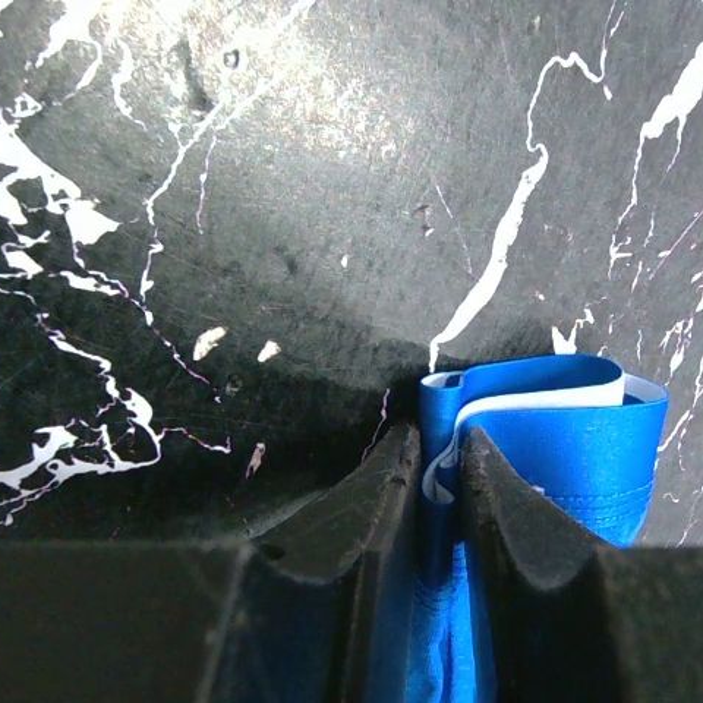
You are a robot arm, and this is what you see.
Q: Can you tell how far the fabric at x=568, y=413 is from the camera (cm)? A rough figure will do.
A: about 15 centimeters
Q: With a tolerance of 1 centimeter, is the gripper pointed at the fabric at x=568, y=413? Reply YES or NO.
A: NO
